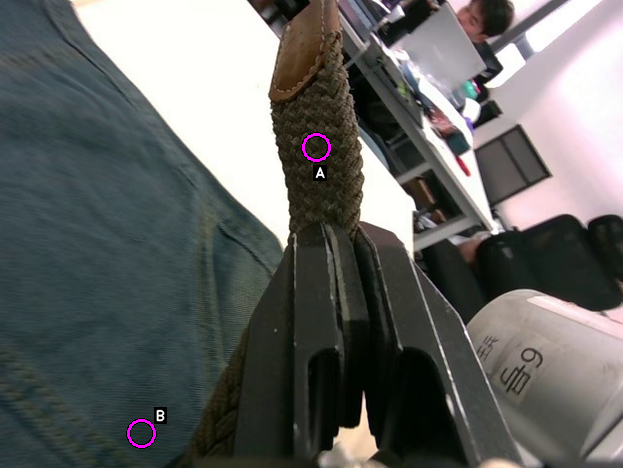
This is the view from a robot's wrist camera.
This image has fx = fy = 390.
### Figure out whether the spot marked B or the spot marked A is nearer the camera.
spot marked A

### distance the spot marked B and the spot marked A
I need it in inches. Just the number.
7.2

